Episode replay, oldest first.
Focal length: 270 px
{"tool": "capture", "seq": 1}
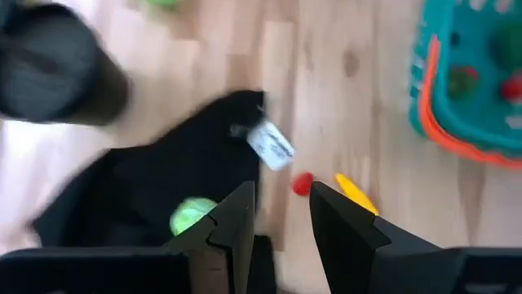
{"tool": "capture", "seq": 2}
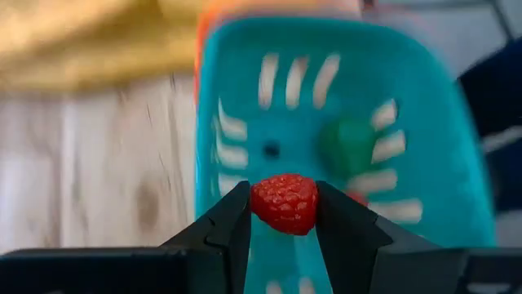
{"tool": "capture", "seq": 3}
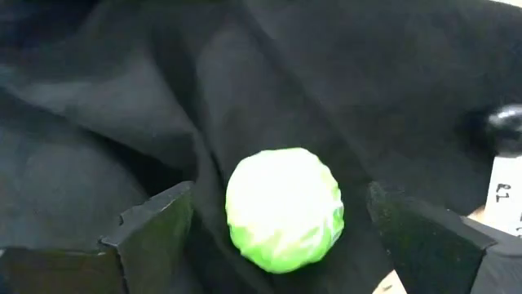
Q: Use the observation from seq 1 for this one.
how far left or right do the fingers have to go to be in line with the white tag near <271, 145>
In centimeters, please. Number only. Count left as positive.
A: 0.1
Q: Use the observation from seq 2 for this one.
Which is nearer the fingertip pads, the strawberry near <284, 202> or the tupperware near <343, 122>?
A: strawberry
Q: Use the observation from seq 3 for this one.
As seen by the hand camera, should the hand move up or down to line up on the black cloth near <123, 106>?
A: up
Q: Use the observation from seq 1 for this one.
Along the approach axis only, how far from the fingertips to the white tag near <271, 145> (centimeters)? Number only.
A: 19.6
